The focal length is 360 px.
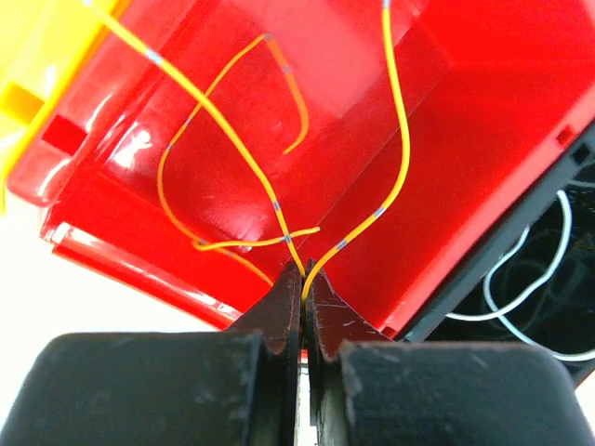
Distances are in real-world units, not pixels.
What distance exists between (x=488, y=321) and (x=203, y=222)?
0.175 meters

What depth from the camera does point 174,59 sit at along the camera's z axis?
14.6cm

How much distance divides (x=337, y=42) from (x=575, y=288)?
7.11 inches

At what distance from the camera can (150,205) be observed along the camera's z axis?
0.166 meters

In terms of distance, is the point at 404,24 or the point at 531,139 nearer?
the point at 531,139

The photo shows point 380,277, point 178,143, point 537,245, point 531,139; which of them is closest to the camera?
point 531,139

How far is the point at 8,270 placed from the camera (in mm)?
160

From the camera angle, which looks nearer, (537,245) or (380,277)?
(380,277)

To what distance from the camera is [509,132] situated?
0.128 meters

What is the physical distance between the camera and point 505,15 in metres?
0.129

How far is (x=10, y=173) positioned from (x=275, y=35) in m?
0.110

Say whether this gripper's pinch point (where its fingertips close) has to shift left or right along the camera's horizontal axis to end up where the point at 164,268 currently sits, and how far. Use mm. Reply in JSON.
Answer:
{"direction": "left", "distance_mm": 52}

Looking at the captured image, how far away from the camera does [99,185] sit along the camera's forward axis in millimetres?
151

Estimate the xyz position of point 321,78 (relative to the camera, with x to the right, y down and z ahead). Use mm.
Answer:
(9, -66, 164)

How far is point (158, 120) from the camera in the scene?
155 millimetres

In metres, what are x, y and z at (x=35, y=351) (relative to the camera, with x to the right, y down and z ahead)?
(-0.132, 0.064, 0.178)

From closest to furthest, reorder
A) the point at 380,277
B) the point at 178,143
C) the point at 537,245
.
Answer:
the point at 380,277, the point at 178,143, the point at 537,245

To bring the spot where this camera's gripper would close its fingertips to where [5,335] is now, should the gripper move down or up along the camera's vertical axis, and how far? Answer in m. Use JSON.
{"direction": "down", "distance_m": 0.034}

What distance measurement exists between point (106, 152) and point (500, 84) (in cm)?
16.5

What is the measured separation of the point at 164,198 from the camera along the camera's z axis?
0.167 meters

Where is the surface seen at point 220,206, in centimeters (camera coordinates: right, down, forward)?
(-3.9, -0.8, 17.5)

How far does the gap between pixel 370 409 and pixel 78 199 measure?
0.444 ft

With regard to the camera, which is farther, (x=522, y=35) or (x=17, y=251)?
(x=17, y=251)

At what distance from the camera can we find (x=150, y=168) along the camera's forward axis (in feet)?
0.528

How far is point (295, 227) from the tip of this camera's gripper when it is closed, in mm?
44

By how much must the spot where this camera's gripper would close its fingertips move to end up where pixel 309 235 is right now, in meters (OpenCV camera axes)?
(0.003, -0.013, 0.046)

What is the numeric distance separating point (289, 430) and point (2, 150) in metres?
0.098
